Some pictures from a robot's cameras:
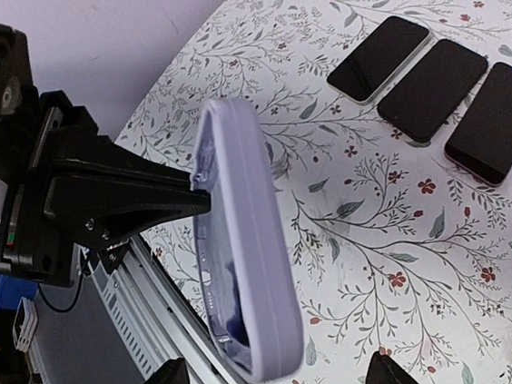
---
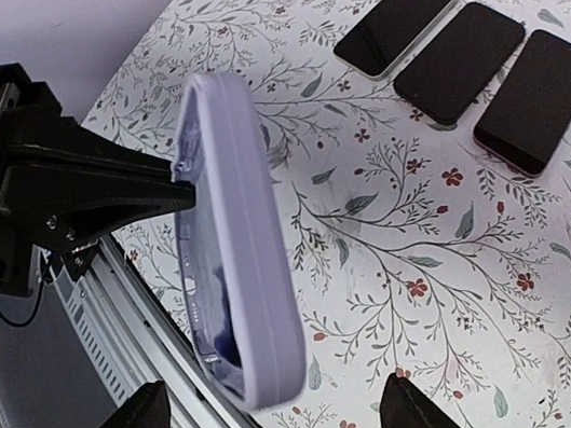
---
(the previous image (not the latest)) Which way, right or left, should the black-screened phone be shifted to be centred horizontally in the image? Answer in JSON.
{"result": "left"}
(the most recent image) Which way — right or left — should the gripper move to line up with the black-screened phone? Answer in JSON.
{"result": "right"}
